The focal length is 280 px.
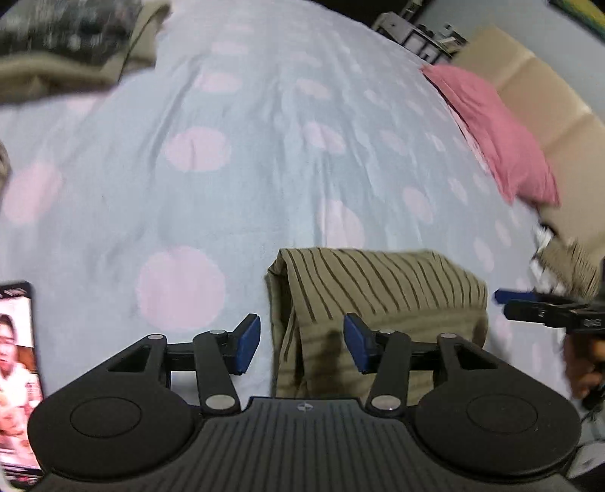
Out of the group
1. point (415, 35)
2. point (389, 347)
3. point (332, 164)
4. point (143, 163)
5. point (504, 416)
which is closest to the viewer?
point (504, 416)

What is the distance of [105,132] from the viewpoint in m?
0.201

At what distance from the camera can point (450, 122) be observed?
0.684m

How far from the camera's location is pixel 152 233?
193 mm

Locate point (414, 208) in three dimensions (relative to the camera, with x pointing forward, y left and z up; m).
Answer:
(0.369, -0.151, 0.062)

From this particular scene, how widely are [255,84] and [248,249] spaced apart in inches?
10.22

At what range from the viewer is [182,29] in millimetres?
344

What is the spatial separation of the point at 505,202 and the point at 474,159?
0.475 ft

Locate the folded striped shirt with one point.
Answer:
[382,299]

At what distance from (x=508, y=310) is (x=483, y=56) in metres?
1.405

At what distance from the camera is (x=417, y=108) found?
59.2cm

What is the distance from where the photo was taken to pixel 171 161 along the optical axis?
227 millimetres

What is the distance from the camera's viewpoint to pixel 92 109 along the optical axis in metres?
0.202

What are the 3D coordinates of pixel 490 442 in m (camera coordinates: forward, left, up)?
(0.041, -0.040, -0.041)

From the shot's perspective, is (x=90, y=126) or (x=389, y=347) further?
(x=90, y=126)

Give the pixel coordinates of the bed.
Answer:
(265, 159)

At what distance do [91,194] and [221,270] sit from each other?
127 mm

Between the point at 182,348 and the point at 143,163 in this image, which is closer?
the point at 182,348

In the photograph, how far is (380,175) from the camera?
366 mm
